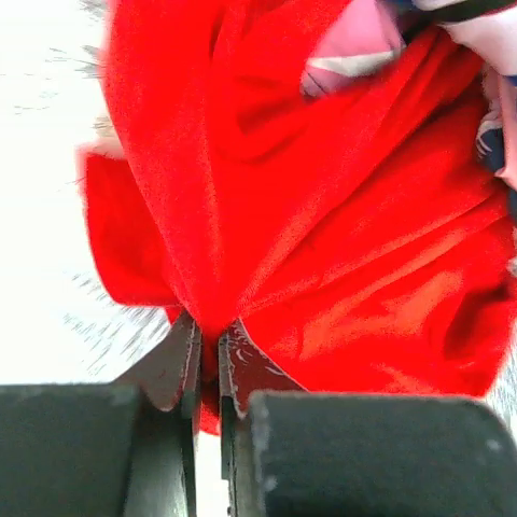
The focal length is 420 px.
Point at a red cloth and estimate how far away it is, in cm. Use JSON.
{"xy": [338, 221], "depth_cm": 21.3}
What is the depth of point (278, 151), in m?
0.21
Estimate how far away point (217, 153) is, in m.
0.20
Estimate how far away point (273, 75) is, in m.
0.20
